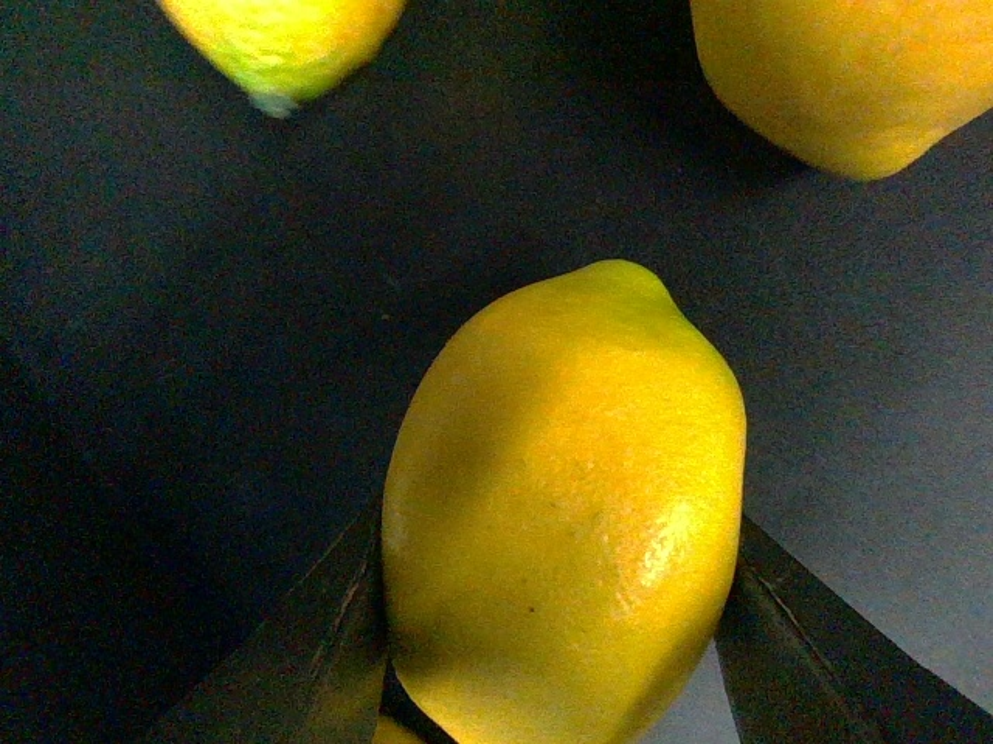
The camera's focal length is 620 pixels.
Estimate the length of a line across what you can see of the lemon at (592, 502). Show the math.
True size ≈ 4.6 cm
Endpoints: (384, 502), (742, 502)
Apparent size = 742 − 384 = 358 px
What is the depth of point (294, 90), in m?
0.16
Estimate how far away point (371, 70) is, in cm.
17.3
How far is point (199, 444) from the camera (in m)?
0.20
